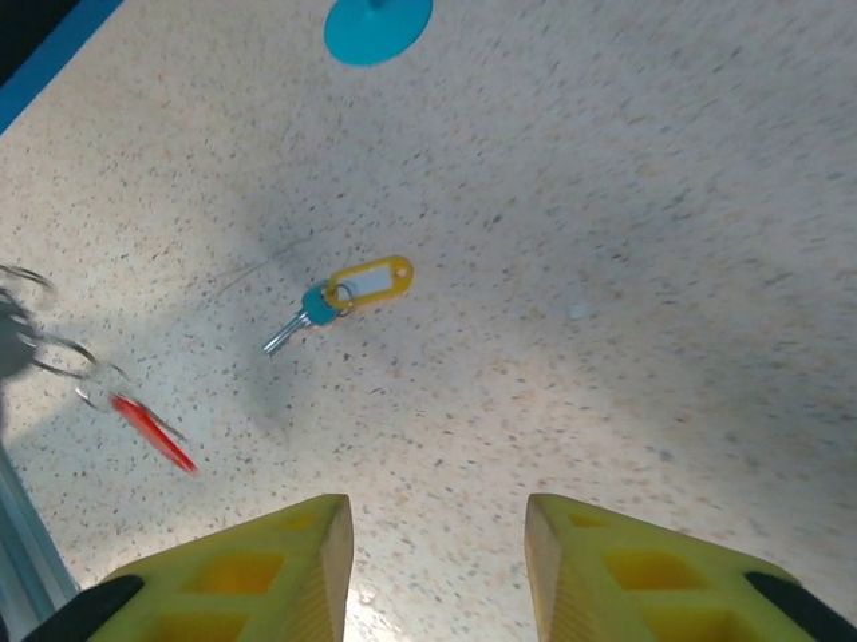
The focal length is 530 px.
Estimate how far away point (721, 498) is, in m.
0.205
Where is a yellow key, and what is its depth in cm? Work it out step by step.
Pixel: (382, 280)
Edges: (324, 295), (413, 271)
Size in the image = sqrt((413 - 324)^2 + (295 - 271)^2) = 92 px
Real size: about 5.0 cm
Distance = focal length * real size / size in the image = 530 * 5.0 / 92 = 28.8 cm
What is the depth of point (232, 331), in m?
0.298
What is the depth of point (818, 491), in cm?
19.6
